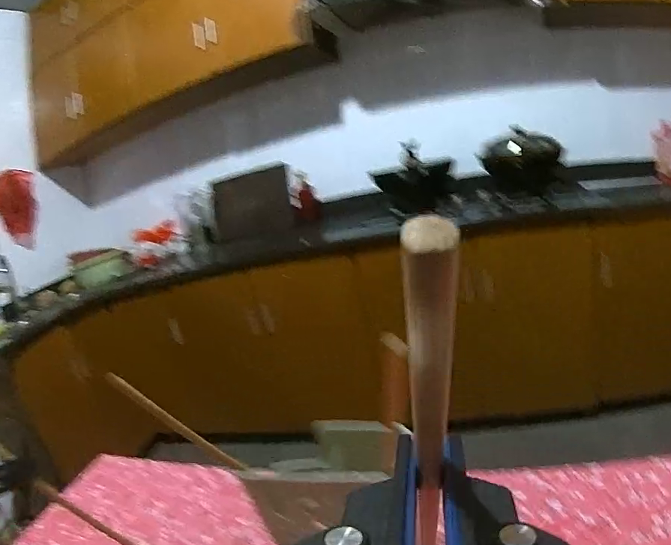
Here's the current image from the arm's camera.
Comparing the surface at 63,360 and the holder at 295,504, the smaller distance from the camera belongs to the holder at 295,504.
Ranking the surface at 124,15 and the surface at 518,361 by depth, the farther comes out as the surface at 124,15.
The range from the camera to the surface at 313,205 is 2.03 meters.
